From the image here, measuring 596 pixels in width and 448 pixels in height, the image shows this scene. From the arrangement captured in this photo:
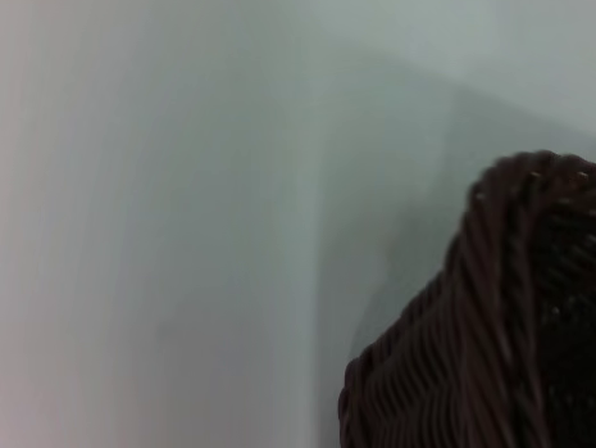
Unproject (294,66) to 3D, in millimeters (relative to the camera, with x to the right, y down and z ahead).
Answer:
(-2, -70, 343)

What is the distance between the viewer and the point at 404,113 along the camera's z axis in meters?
0.36

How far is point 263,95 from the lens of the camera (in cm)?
33.4

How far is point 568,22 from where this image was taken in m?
0.42

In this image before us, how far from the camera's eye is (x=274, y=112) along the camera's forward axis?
0.33m

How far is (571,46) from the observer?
1.375 ft

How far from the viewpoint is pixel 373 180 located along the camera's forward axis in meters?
0.34

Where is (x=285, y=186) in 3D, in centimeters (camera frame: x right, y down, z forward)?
(-0.5, -1.6, 32.7)

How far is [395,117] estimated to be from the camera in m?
0.36

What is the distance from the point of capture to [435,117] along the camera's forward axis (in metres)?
0.37

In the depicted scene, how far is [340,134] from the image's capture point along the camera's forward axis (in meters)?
0.34

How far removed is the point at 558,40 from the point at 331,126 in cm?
15.4

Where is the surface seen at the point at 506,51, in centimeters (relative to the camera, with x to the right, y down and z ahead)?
(10.7, -8.8, 39.9)
